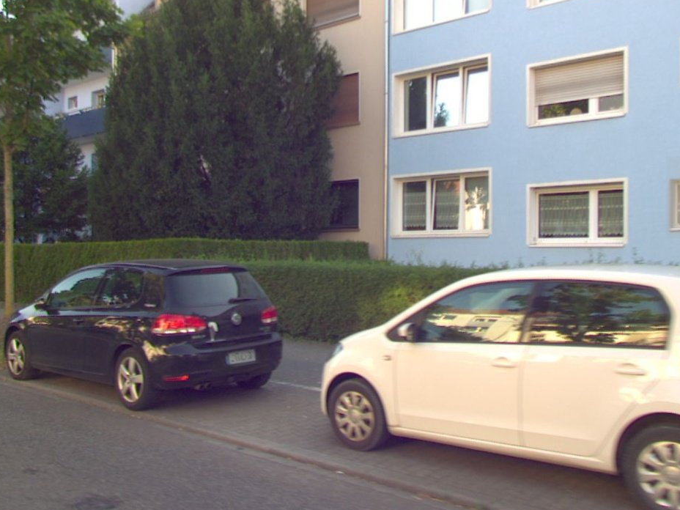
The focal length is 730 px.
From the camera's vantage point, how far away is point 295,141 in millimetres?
19143

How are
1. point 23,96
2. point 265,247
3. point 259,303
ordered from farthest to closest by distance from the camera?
point 265,247, point 23,96, point 259,303

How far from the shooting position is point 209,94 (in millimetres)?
17464

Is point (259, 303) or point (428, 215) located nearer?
point (259, 303)

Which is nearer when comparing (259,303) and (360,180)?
(259,303)

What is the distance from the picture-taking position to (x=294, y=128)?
2273 centimetres

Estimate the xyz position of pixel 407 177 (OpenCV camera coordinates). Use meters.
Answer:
(1.82, -2.04, 19.86)

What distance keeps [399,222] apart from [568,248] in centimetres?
500

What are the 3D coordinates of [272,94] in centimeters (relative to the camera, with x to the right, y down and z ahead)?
(-173, -400, 1870)

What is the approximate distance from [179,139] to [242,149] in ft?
5.60

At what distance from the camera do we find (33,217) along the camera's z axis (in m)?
27.3

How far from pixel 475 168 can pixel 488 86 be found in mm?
1991

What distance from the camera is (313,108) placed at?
63.5 feet

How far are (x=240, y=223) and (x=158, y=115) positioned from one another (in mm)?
3338

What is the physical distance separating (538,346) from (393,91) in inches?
626

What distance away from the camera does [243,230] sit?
18.6m

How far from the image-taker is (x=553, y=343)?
190 inches

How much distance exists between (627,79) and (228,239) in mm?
9389

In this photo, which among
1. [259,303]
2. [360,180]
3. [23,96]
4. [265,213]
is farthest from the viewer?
[360,180]

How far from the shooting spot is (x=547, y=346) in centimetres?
482

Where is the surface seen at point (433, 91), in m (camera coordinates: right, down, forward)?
(2.48, -4.24, 19.53)

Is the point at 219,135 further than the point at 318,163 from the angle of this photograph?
No

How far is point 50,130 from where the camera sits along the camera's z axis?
38.1ft
